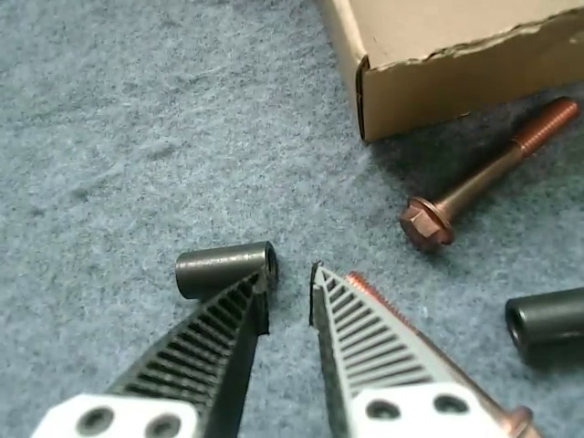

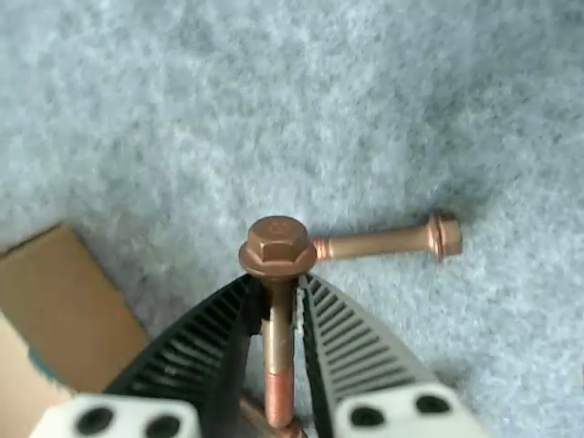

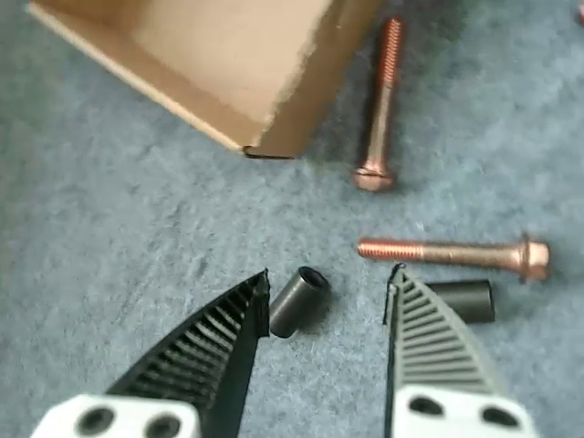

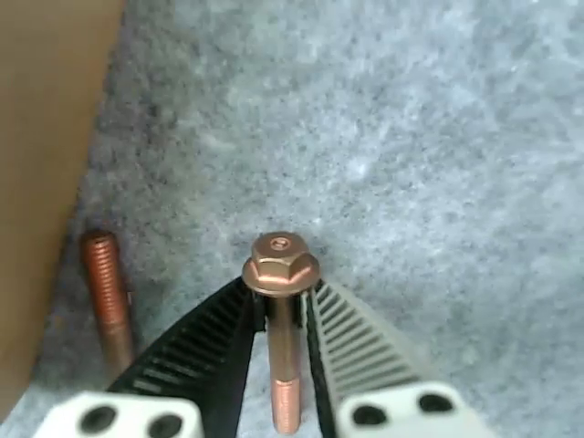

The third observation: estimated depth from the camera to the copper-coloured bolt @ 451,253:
168mm
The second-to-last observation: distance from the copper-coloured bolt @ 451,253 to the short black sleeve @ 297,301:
72mm
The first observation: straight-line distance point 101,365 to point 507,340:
148mm
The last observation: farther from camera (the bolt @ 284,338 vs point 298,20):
the bolt @ 284,338
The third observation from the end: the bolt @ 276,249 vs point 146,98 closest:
the bolt @ 276,249
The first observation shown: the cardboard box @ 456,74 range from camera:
123mm
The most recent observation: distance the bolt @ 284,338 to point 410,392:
49mm
